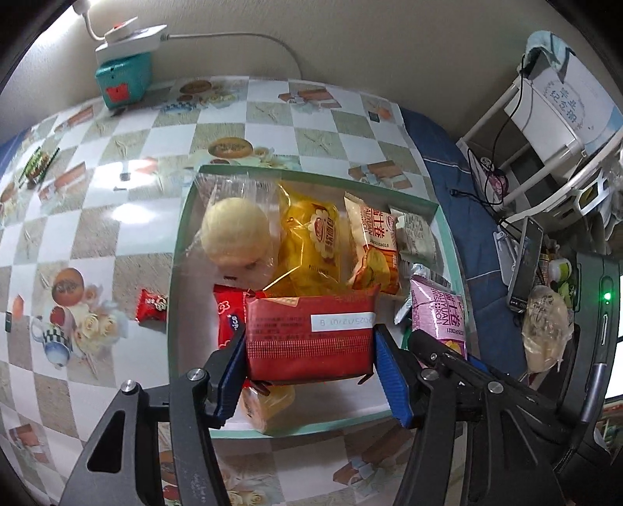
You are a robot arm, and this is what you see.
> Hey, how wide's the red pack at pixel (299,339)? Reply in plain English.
That'd be about 1.5 in.
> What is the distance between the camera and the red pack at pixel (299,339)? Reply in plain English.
It's roughly 4.0 in from the lens.
